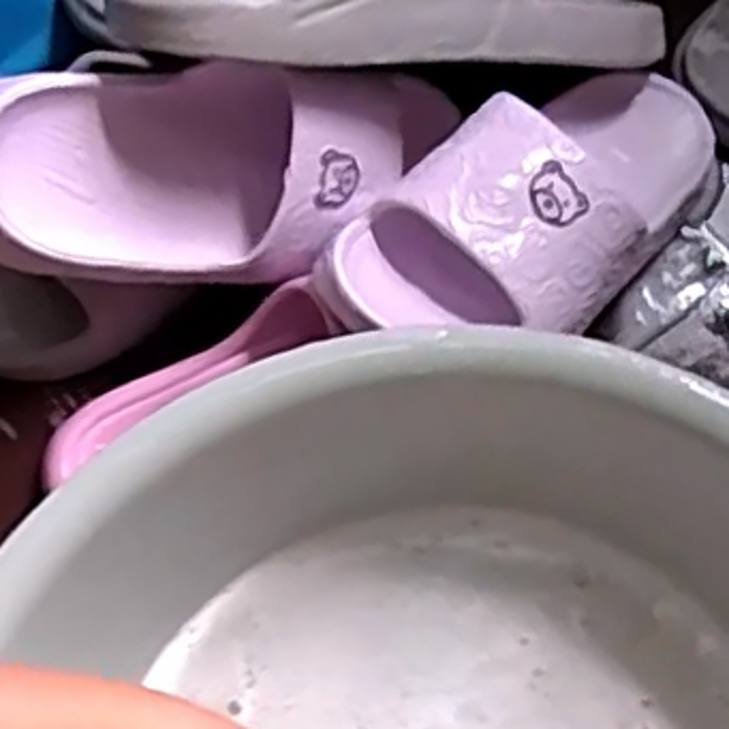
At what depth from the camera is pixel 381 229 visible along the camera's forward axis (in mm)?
523

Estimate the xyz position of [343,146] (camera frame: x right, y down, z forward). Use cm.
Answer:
(-0.9, -9.7, 54.1)

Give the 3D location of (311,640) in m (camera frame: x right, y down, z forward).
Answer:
(-0.024, 0.123, 0.532)

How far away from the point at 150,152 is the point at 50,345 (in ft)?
0.363

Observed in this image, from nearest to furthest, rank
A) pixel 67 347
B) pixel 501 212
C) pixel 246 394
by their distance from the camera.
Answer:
1. pixel 246 394
2. pixel 501 212
3. pixel 67 347

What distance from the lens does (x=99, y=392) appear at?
22.67 inches

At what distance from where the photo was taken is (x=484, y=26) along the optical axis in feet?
1.750

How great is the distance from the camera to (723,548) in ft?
1.654

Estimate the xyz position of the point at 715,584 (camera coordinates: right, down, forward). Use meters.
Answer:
(0.153, 0.096, 0.507)

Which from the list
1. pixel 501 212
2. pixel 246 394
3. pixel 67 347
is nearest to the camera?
pixel 246 394

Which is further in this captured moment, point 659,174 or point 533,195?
point 659,174

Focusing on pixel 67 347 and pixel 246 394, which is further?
pixel 67 347

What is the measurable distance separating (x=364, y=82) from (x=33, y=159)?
6.43 inches

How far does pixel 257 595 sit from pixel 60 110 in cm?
22.4

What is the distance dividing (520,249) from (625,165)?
121 millimetres

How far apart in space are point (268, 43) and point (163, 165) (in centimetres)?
7.9

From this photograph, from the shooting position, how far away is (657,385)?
43.8 centimetres

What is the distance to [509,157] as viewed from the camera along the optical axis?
51.4 cm

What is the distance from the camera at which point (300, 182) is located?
52.6 cm

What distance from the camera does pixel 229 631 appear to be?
0.530 m

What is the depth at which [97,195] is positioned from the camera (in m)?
0.525

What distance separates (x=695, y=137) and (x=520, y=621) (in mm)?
261
